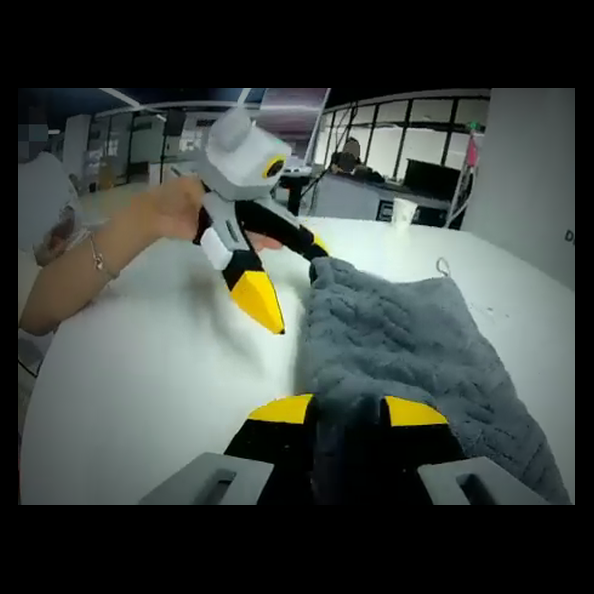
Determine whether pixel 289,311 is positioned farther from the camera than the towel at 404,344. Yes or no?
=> Yes
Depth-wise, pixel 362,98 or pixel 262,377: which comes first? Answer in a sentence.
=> Pixel 262,377 is closer.
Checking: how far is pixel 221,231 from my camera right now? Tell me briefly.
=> Roughly 0.196 metres from the viewpoint.
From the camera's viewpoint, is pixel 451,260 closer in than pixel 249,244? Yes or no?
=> No
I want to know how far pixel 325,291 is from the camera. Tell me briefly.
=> Somewhere near 0.253 metres.
